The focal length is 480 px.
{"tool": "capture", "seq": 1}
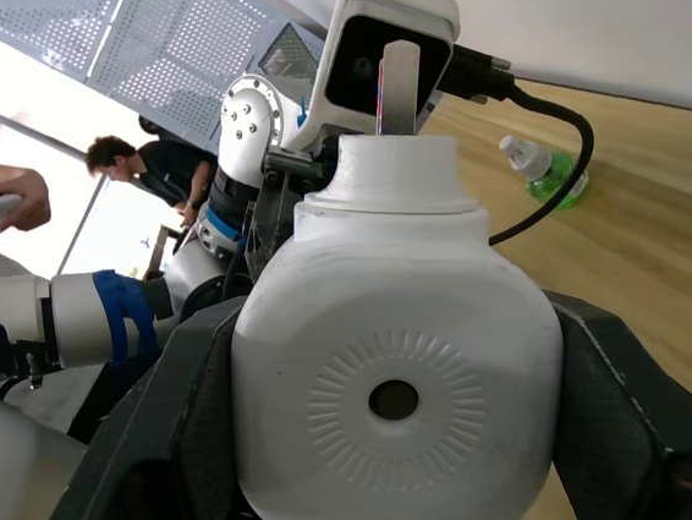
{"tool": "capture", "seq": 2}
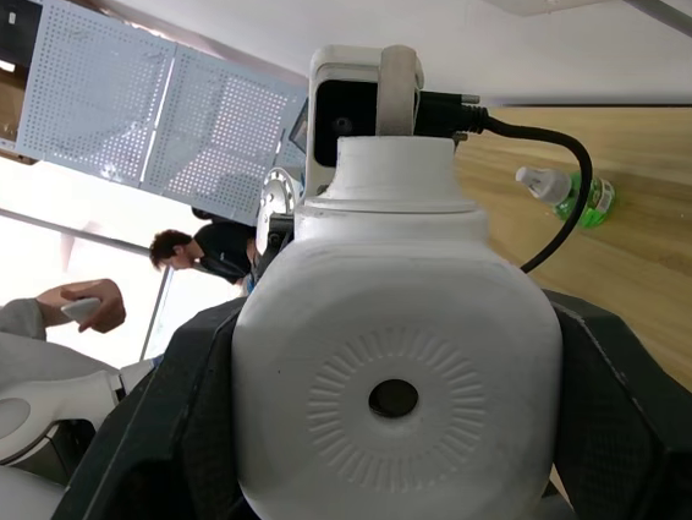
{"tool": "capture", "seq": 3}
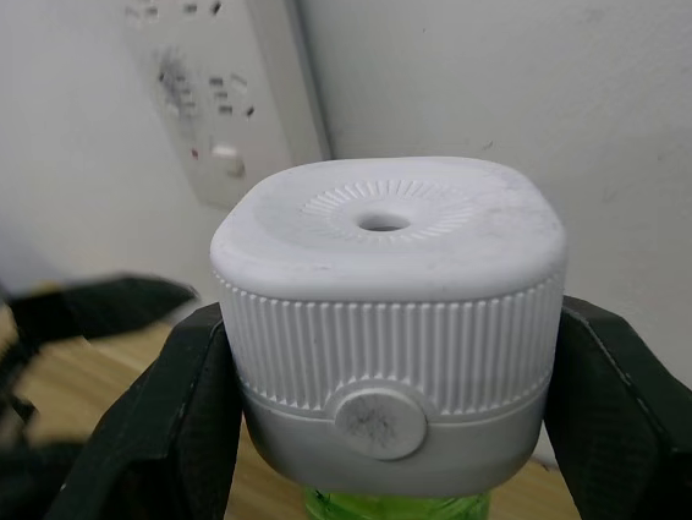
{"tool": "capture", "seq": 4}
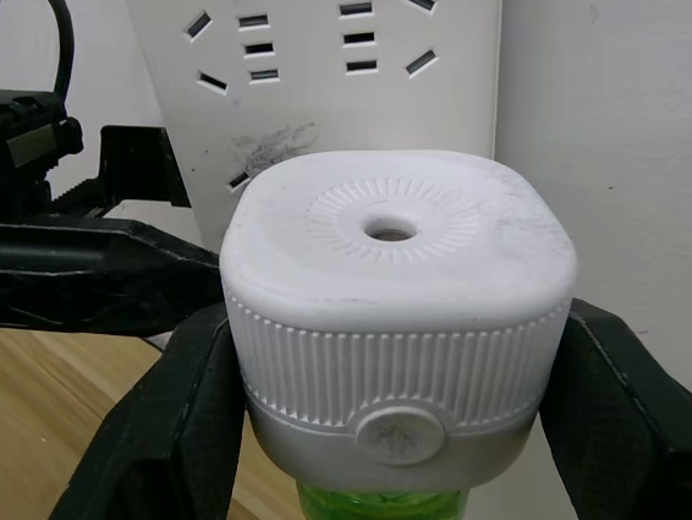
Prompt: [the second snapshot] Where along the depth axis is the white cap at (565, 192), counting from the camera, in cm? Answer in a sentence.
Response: The camera is separated from the white cap at (565, 192) by 38.8 centimeters.

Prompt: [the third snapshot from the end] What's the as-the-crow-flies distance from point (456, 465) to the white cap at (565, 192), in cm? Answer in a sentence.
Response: Taking depth into account, point (456, 465) and the white cap at (565, 192) are 35.8 centimeters apart.

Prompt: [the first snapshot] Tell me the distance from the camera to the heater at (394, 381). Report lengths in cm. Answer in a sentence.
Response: The camera sees the heater at (394, 381) at a depth of 8.0 centimeters.

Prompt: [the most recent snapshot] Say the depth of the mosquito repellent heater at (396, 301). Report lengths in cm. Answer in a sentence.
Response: The z-distance from the camera to the mosquito repellent heater at (396, 301) is 6.2 centimeters.

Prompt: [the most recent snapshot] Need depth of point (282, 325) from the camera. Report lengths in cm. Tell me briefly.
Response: Measured from the camera, point (282, 325) is 6.4 centimeters away.

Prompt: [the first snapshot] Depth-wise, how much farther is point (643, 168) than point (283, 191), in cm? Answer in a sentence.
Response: Point (643, 168) is more remote from the camera than point (283, 191) by 14.4 centimeters.

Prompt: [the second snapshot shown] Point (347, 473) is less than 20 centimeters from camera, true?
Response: yes

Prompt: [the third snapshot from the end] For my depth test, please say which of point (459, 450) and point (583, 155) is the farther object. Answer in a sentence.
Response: When point (459, 450) and point (583, 155) are compared by camera distance, the farther is point (583, 155).

